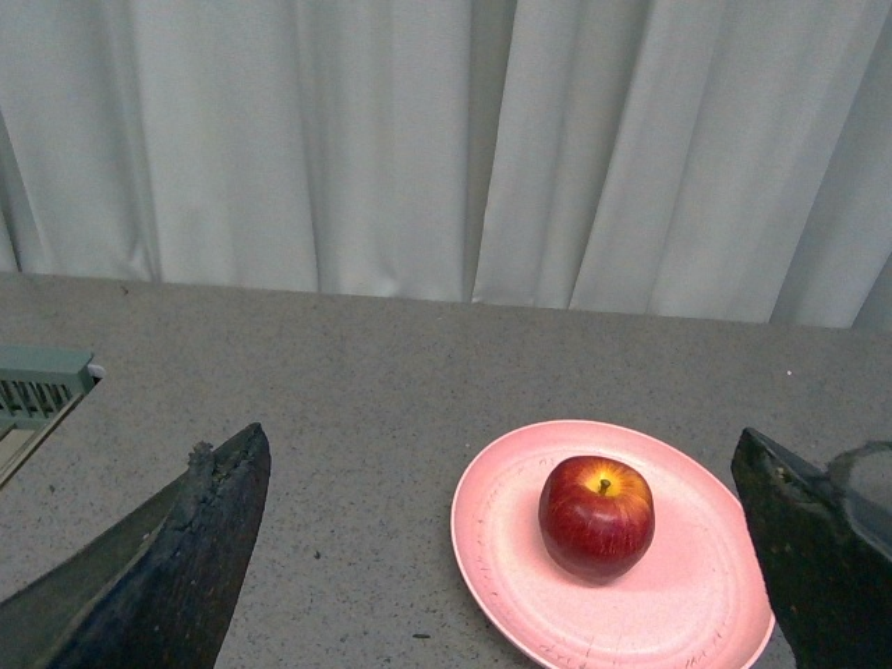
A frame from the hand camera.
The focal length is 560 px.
Horizontal centring requires the apple to move toward the left.
Toward the plate near <691, 609>, the apple must move in the image in this vertical direction: down.
Best lateral move for the gripper to clear the plate near <691, 609>: left.
